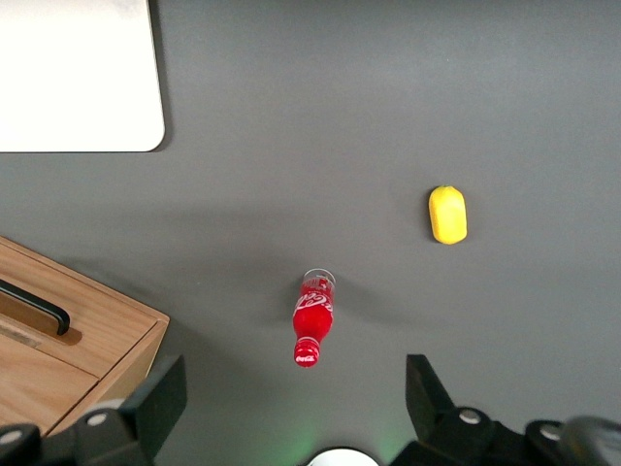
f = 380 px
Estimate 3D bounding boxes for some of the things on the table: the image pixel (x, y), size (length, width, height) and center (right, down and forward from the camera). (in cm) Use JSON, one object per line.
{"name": "red Coca-Cola bottle", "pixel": [312, 316], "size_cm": [4.5, 4.5, 18.3], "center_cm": [0.7, 9.5, 49.5]}

